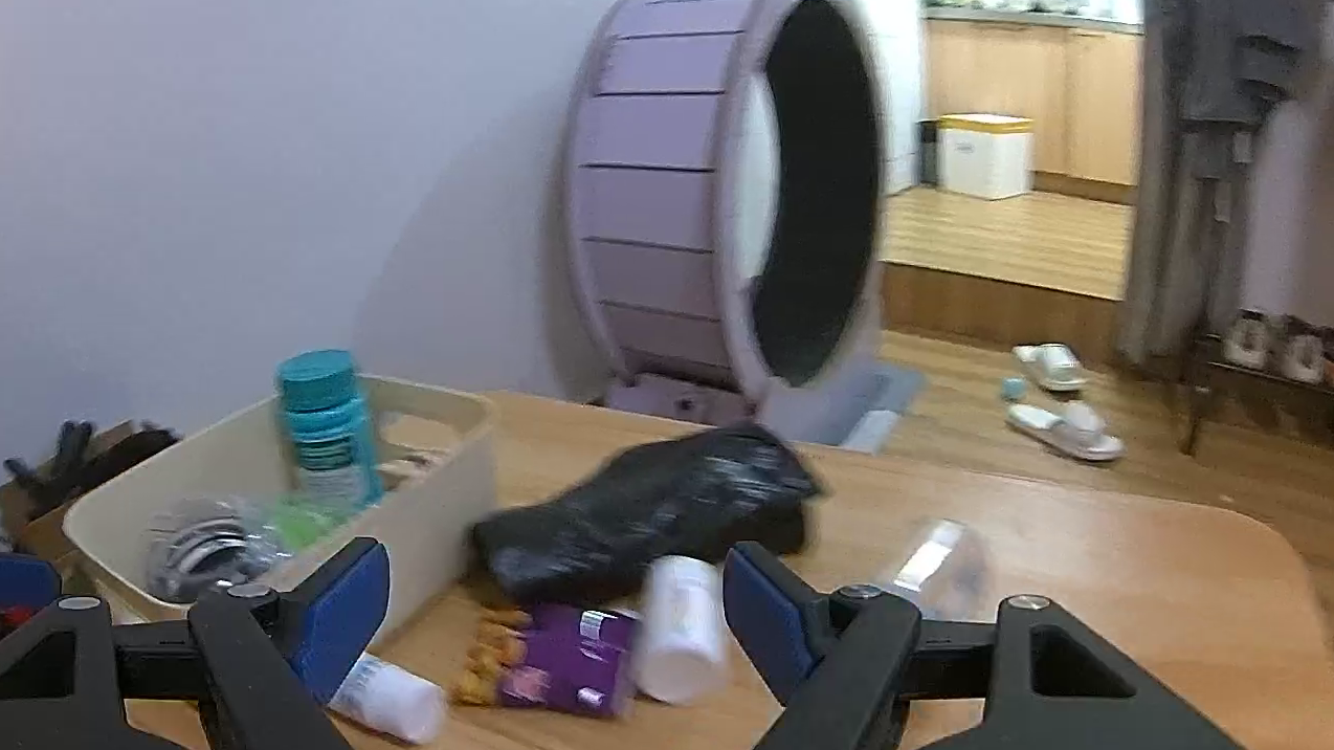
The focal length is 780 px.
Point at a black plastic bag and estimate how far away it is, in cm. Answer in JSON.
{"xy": [710, 492], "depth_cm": 33.5}
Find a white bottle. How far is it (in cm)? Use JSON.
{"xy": [681, 648], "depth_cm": 26.6}
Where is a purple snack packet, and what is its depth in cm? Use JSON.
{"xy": [576, 667], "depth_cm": 28.6}
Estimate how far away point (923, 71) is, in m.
2.861
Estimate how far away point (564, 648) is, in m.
0.296
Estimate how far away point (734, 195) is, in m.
1.033
